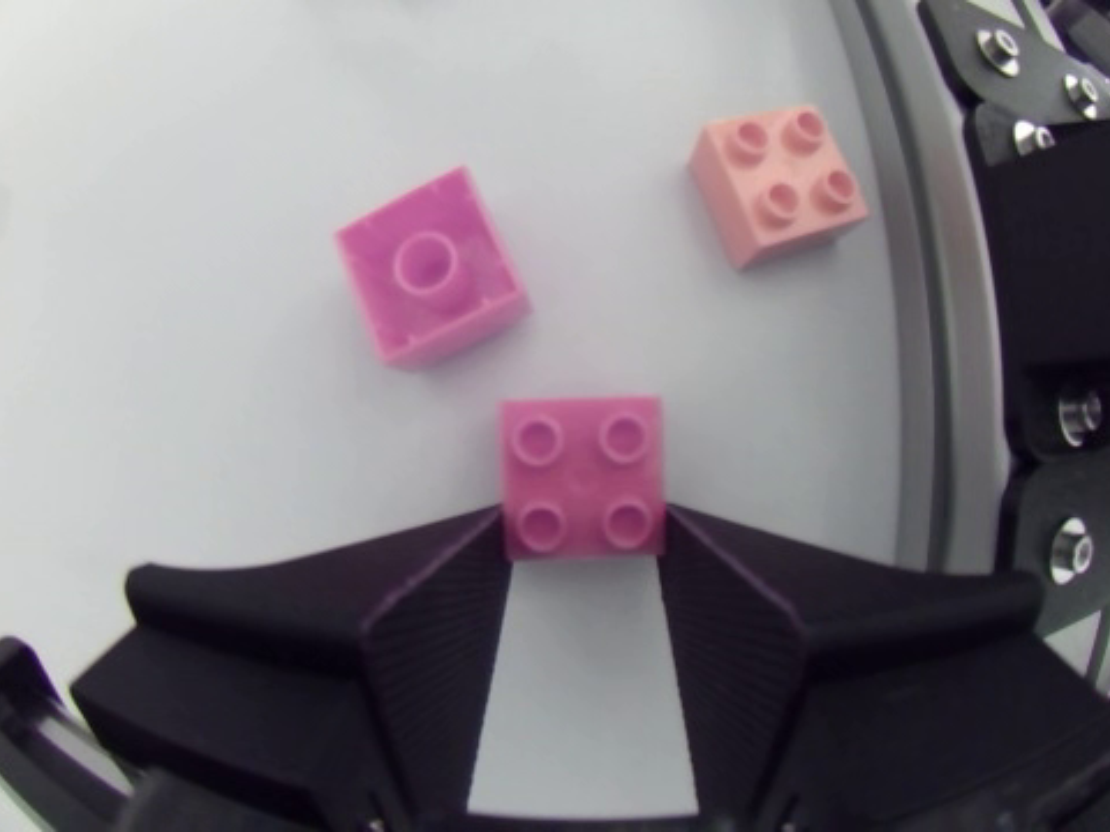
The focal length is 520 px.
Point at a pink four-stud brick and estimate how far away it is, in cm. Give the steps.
Position in the image: (583, 477)
Endpoints: (502, 479), (661, 474)
Size in the image = √((661 - 502)² + (479 - 474)²) = 159 px
True size ≈ 3.0 cm
Distance = focal length · true size / size in the image = 520 · 3.0 / 159 = 9.8 cm
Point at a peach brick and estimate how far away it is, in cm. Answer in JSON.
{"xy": [780, 188], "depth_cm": 10.3}
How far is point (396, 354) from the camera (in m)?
0.096
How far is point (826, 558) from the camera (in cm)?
6.3
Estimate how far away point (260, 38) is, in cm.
12.9
